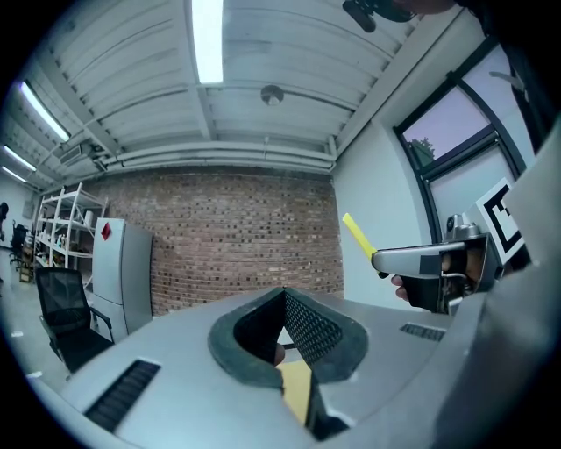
depth reading for the spot at pixel (321, 241):
6 feet.
depth at the spot at pixel (375, 239):
4 feet.
distance camera to the spot at pixel (265, 167):
6 feet.
dist the knife near (358, 235) to the spot at pixel (321, 241):
5 feet.
